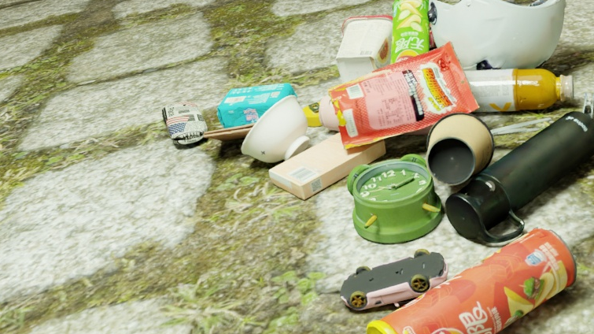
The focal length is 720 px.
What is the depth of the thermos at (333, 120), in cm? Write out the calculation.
Edges: (318, 103), (427, 134)
Physical span across the line of sight: about 18.1 cm
Span in pixels = sqrt((427 - 318)^2 + (134 - 103)^2) = 113 px
Depth = focal length * physical span / span in pixels = 720 * 18.1 / 113 = 115.3 cm
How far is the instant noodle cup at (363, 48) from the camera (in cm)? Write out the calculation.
Edges: (354, 16), (354, 79)
Physical span across the line of sight: about 11.8 cm
Span in pixels = 79 - 16 = 63 px
Depth = focal length * physical span / span in pixels = 720 * 11.8 / 63 = 134.9 cm
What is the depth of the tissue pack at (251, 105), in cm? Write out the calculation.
Edges: (217, 106), (295, 93)
Physical span across the line of sight: about 13.9 cm
Span in pixels = sqrt((295 - 217)^2 + (106 - 93)^2) = 79 px
Depth = focal length * physical span / span in pixels = 720 * 13.9 / 79 = 126.7 cm
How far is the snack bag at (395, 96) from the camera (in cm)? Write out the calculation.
Edges: (338, 123), (466, 76)
Physical span across the line of sight: about 20.2 cm
Span in pixels = sqrt((466 - 338)^2 + (123 - 76)^2) = 136 px
Depth = focal length * physical span / span in pixels = 720 * 20.2 / 136 = 106.9 cm
